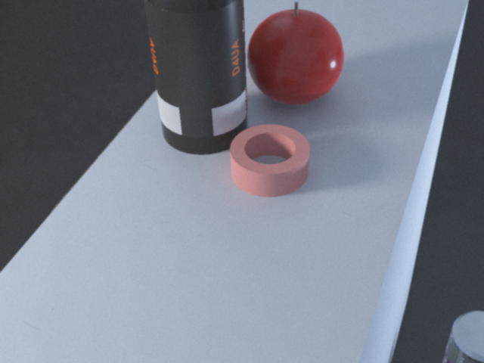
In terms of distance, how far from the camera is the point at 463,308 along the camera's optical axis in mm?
884

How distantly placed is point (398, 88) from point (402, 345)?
17.59 inches

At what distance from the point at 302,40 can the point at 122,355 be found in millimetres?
234

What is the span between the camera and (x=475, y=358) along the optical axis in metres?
0.69

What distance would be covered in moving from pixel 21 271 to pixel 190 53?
0.16 m

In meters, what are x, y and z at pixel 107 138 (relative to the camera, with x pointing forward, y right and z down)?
(1.186, -0.238, -0.077)

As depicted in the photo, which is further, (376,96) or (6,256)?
(6,256)

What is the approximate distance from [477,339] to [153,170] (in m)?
0.44

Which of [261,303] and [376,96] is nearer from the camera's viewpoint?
[261,303]

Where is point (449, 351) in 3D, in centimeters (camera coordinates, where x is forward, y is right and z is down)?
(72.6, 22.4, 18.3)

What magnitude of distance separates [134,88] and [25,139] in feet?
0.77

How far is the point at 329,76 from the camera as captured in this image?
1.506ft

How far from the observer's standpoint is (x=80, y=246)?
390mm

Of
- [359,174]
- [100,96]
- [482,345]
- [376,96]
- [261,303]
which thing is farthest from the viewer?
[100,96]

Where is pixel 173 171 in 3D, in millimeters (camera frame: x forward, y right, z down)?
(438, -45, -7)

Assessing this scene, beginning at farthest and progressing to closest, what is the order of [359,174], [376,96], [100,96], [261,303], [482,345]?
[100,96] > [482,345] > [376,96] > [359,174] > [261,303]

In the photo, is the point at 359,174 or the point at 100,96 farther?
the point at 100,96

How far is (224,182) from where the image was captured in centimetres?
42.8

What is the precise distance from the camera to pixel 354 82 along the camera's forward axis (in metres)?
0.51

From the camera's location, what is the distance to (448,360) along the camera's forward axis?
731 millimetres

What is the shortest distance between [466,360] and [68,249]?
47.9cm

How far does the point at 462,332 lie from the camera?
0.71 meters

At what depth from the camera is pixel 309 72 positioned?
45.0 cm
